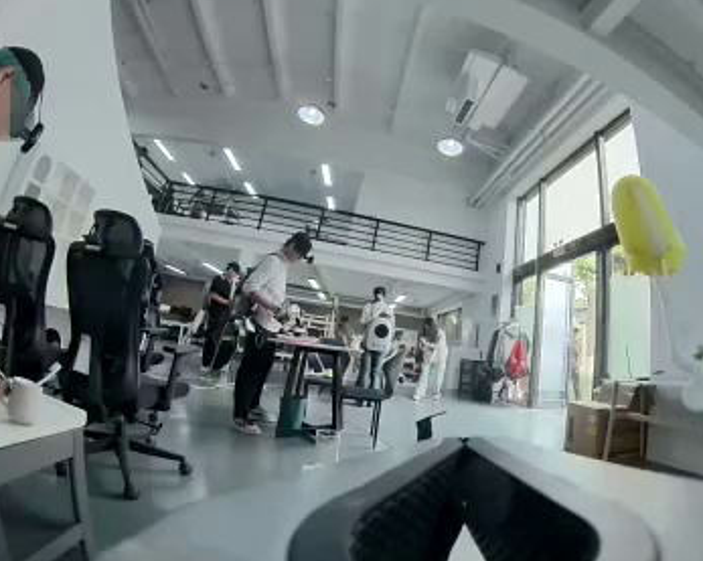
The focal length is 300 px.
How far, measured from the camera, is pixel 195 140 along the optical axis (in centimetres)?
725.1

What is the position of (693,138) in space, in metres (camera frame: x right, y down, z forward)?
(2.014, -0.949, 1.006)

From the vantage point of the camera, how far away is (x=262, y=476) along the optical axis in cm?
157.8

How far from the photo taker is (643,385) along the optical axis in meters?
1.72

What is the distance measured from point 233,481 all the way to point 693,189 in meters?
4.02

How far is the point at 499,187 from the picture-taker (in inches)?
223.16

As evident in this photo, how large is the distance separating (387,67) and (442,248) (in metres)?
3.95

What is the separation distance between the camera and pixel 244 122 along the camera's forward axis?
23.678 ft

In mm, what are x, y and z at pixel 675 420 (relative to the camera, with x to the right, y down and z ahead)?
(2434, 1159, 1368)

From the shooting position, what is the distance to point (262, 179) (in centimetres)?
871.8

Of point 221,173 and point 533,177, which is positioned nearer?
point 533,177

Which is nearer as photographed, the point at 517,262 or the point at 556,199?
the point at 556,199

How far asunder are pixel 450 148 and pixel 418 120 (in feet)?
4.56

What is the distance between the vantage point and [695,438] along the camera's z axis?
3.862 feet

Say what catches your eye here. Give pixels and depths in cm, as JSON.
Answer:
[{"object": "railed mezzanine", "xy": [308, 221], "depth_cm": 677.1}]

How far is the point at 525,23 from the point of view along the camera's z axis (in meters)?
1.00

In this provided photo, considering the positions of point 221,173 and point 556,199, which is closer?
point 556,199

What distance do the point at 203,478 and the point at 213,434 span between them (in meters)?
0.71
